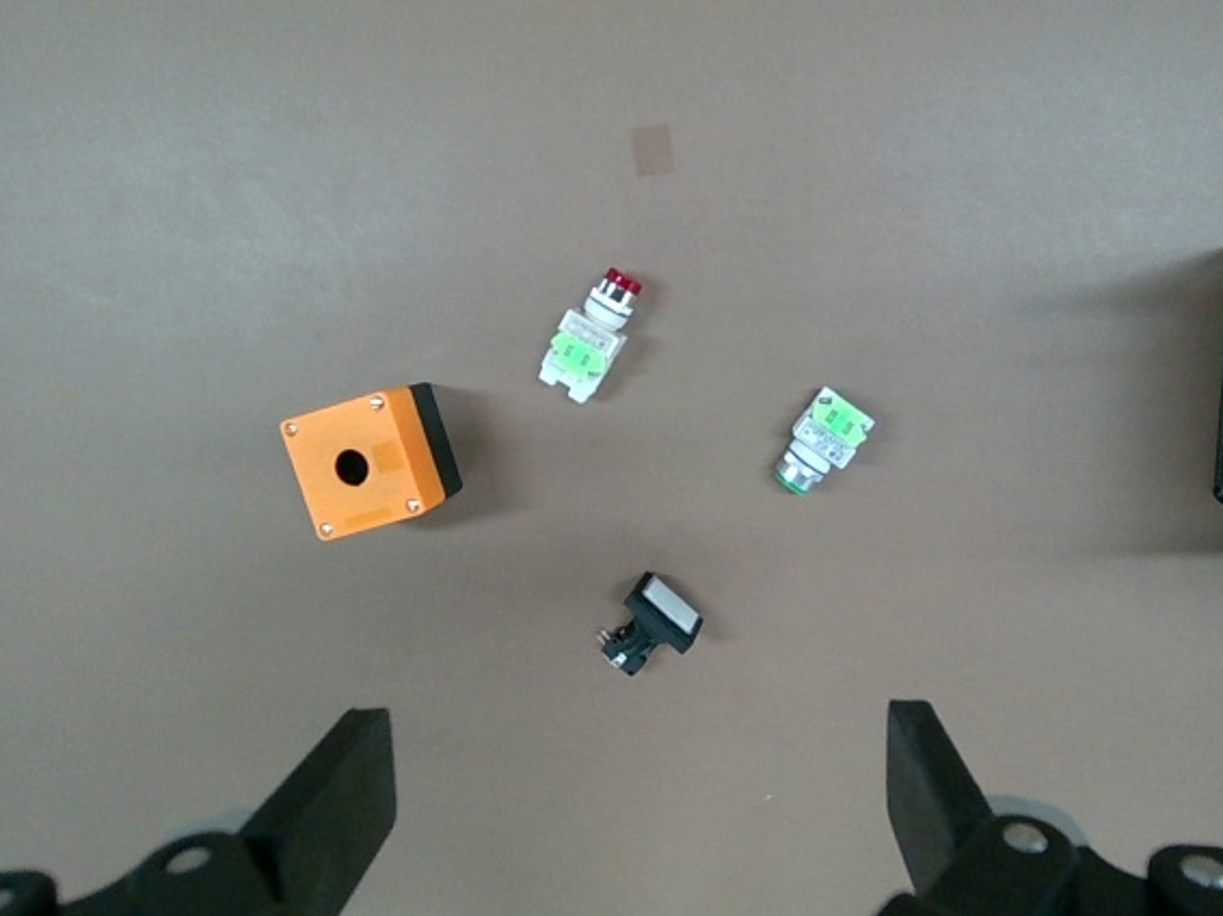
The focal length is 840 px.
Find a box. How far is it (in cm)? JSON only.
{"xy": [370, 463], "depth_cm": 49.4}
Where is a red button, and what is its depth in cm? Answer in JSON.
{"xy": [588, 338], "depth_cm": 51.0}
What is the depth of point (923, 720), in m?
0.139
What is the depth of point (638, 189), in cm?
52.3
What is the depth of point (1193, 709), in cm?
53.7
